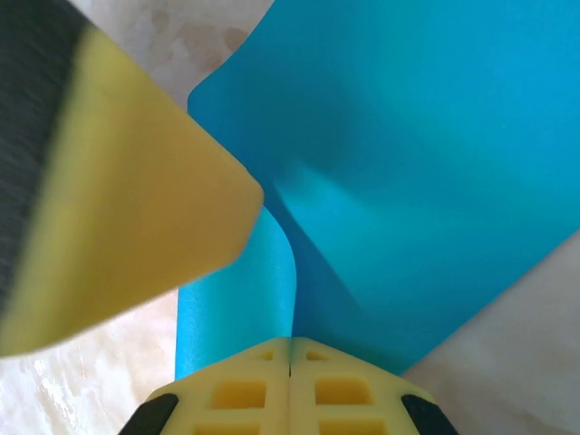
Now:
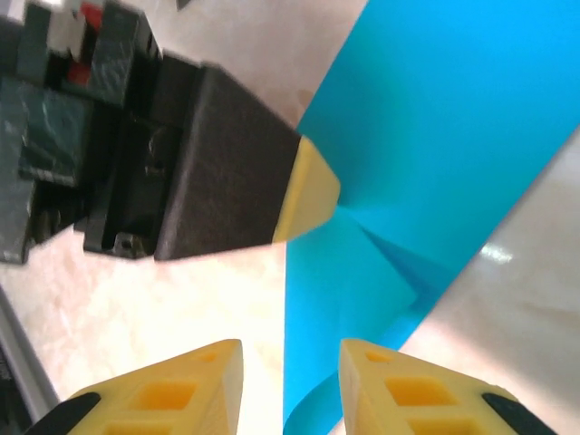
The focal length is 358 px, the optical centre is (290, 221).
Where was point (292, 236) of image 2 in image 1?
moved
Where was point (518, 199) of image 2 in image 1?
[541, 254]
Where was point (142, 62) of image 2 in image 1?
moved
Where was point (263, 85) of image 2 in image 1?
[178, 12]
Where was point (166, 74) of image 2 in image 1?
moved
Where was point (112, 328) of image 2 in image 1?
out of view
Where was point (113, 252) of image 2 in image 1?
moved
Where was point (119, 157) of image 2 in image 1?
out of view
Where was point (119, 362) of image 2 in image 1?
out of view
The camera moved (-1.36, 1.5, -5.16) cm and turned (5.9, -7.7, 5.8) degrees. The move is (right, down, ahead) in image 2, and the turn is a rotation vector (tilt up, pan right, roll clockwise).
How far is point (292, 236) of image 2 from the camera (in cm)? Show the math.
Match in image 1: it moved, so can't triangulate
Estimated depth ≈ 11.4 cm
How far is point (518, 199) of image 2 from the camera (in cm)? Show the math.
Match in image 1: (541, 254)
Lens distortion: small
With the camera's turn undone = (541, 254) rotated by (-5.9, 7.7, -5.8) degrees = (629, 266)
Shift in x = 629 - 518 = 111 px
Pixels from centre = 629 - 290 = 339 px
Depth = (focal length * move right - pixels from centre * move ahead) / shift = (358 * (-1.36) - 339 * (-5.16)) / 111 = (-486.88 - (-1749.24)) / 111 = 1262.36 / 111 = 11.4 cm
